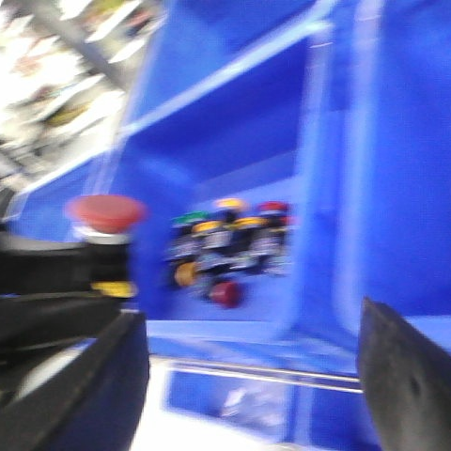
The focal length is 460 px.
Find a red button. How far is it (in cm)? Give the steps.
Location: (225, 293)
Opposite edges: (214, 286), (239, 299)
Size in the image = √((239 − 214)² + (299 − 286)²) = 28 px
Physical size ≈ 3.8 cm
Distance from the camera = focal length × physical size ÷ size in the image = 460 × 3.8 ÷ 28 = 62.4 cm
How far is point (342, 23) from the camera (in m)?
0.48
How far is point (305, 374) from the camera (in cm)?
49.0
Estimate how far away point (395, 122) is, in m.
0.38
